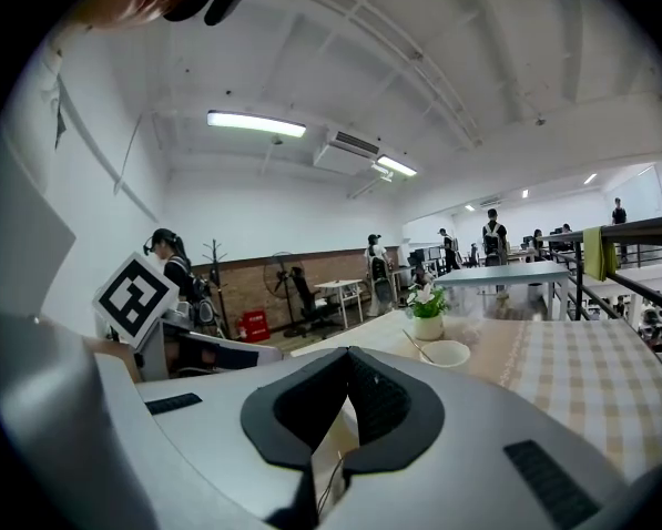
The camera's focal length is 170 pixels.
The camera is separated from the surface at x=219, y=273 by 2.38 m.
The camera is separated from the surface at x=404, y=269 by 3.84 m.
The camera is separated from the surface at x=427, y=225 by 3.99 m.
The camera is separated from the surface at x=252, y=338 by 2.37 m.
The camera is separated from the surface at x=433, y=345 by 0.31 m.
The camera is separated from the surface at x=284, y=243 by 2.89 m.
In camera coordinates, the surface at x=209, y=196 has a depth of 2.30 m.
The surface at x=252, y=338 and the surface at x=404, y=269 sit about 3.51 m from each other.
